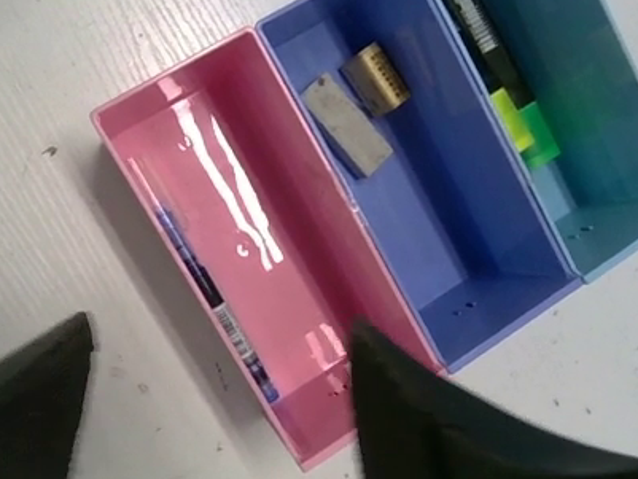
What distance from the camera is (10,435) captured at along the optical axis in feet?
0.300

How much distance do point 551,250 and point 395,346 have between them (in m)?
0.185

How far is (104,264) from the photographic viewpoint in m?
0.298

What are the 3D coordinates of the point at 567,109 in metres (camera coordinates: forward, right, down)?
(0.340, 0.127, -0.067)

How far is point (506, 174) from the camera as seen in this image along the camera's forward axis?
0.287 metres

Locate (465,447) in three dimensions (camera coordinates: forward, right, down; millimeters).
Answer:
(77, 18, 25)

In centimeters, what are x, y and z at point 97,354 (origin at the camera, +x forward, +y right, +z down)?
(29.7, -10.9, 5.7)

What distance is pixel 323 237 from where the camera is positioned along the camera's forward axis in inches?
11.95

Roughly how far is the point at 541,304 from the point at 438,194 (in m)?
0.085

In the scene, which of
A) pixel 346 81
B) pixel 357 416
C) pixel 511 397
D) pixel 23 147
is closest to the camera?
pixel 357 416

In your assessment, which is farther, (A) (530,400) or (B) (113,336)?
(A) (530,400)

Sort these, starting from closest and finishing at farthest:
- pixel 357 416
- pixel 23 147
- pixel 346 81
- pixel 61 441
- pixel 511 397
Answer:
pixel 61 441, pixel 357 416, pixel 23 147, pixel 346 81, pixel 511 397

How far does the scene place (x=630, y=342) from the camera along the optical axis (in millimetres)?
386

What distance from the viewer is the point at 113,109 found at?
237mm

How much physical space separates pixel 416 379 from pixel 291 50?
0.812 ft

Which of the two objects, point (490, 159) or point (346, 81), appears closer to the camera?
point (490, 159)

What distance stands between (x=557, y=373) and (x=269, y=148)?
0.699ft

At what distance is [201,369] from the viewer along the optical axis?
31.2 centimetres

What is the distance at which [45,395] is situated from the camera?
0.353 feet

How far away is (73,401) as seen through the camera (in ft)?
0.417

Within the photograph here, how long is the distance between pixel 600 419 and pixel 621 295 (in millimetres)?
74

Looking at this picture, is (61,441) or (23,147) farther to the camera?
(23,147)

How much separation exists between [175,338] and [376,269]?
0.110 metres
